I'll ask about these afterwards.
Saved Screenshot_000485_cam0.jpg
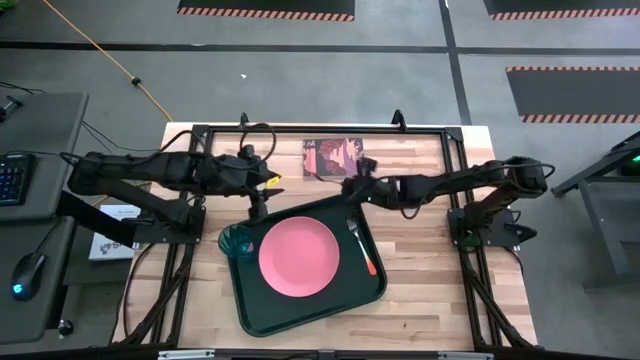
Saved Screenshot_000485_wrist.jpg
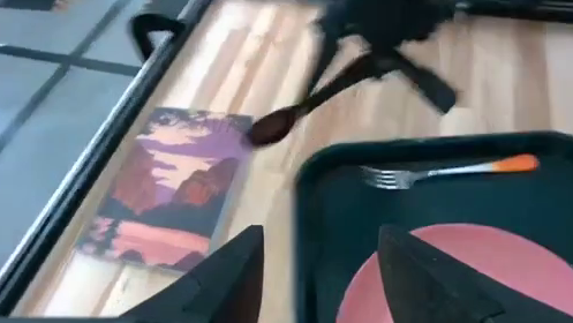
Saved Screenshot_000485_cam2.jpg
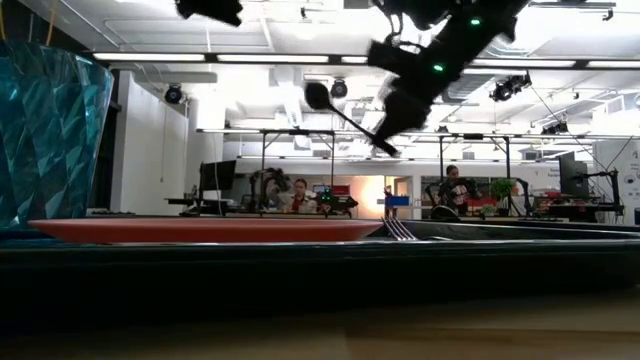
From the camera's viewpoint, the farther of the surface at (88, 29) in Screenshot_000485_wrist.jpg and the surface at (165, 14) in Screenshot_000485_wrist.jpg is the surface at (88, 29) in Screenshot_000485_wrist.jpg.
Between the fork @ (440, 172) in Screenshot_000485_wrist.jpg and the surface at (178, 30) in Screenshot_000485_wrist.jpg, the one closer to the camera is the fork @ (440, 172) in Screenshot_000485_wrist.jpg.
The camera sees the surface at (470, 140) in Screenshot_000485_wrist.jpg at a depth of 43.8 cm.
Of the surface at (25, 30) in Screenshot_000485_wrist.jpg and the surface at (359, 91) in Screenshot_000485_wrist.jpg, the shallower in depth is the surface at (359, 91) in Screenshot_000485_wrist.jpg.
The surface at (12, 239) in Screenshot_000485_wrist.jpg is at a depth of 140.1 cm.
